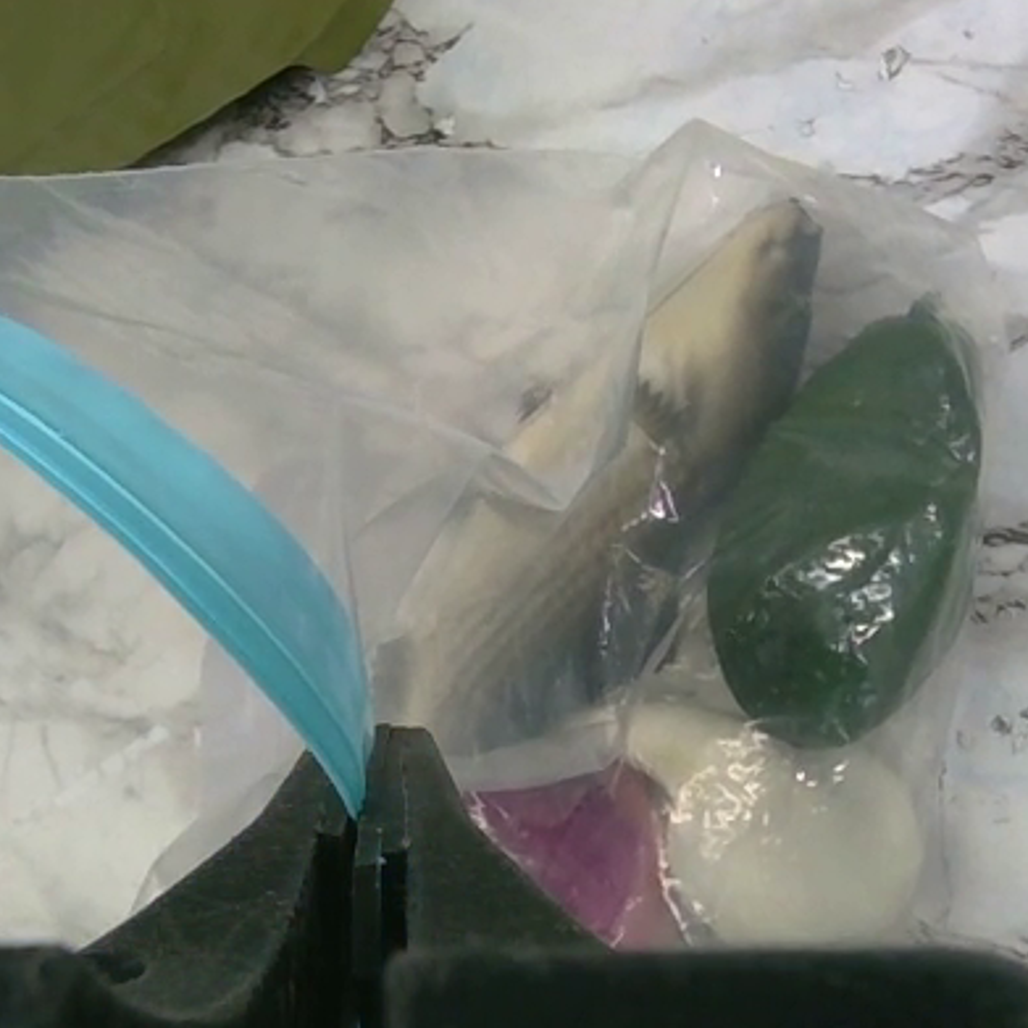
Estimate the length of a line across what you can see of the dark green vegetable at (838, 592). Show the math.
Actual size ≈ 9.5 cm
Endpoints: (829, 744), (855, 337)
Apparent size = √((855 - 829)² + (744 - 337)²) = 408 px
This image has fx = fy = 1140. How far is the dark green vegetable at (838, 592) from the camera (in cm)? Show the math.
Depth = focal length · actual size / apparent size = 1140 · 9.5 / 408 = 26.5 cm
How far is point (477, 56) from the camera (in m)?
0.35
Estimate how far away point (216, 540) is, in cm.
12.8
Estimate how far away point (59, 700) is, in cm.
42.7
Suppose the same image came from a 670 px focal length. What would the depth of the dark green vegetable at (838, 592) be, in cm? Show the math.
Depth = focal length · actual size / apparent size = 670 · 9.5 / 408 = 15.6 cm
